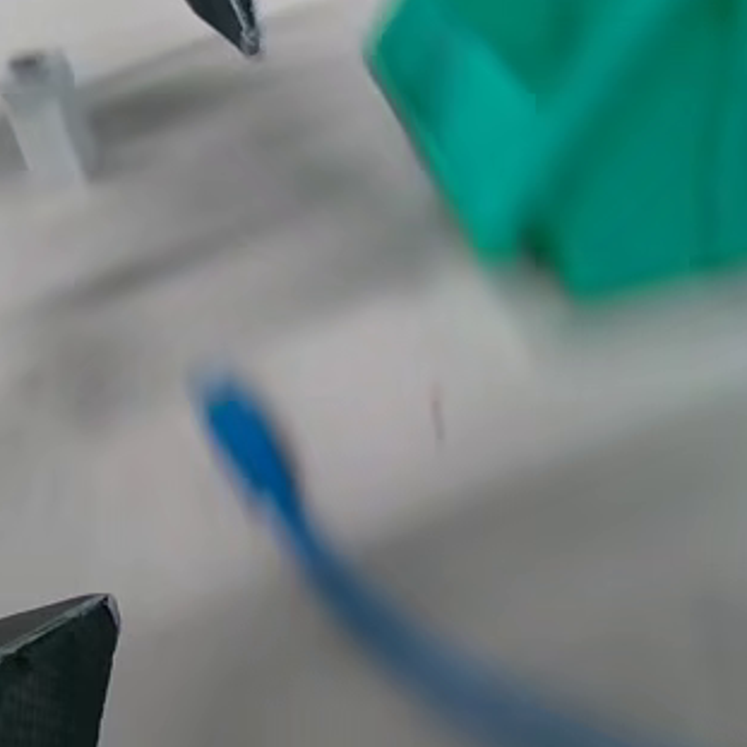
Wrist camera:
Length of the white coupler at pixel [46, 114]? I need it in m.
0.039 m
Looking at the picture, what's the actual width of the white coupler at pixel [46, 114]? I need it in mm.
22 mm
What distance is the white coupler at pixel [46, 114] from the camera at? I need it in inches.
10.7 in
